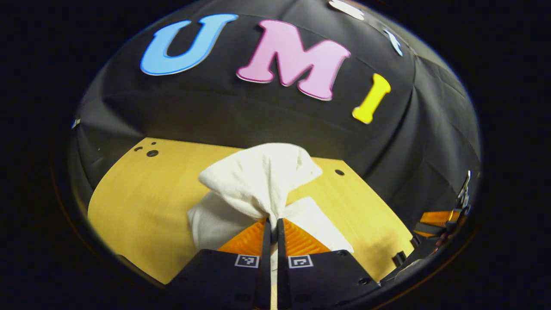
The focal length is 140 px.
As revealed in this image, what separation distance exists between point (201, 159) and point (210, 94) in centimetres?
26.9

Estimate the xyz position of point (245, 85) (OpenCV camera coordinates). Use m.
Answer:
(-0.093, -0.258, 0.374)

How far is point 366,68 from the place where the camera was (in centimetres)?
33.5

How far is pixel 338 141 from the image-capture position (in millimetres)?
621

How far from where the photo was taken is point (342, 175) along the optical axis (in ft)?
2.017

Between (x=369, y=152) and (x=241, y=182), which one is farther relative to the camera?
(x=369, y=152)

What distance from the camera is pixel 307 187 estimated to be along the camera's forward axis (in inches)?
18.06

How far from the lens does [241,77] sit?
0.348 metres

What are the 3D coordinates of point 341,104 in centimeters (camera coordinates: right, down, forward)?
(26.0, -23.6, 46.1)

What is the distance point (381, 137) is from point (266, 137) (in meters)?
0.662

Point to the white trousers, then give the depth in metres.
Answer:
(258, 181), 0.155 metres

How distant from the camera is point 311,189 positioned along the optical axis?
0.456 metres

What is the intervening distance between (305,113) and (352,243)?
1.696ft

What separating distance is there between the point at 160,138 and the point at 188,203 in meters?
0.459

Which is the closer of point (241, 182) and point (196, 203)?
point (241, 182)

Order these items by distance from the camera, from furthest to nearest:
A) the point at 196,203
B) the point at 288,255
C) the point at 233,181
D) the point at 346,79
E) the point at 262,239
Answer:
1. the point at 346,79
2. the point at 196,203
3. the point at 233,181
4. the point at 262,239
5. the point at 288,255

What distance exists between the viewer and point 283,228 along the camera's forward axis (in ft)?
0.371

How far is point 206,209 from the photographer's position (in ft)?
0.660

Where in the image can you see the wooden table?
(142, 202)
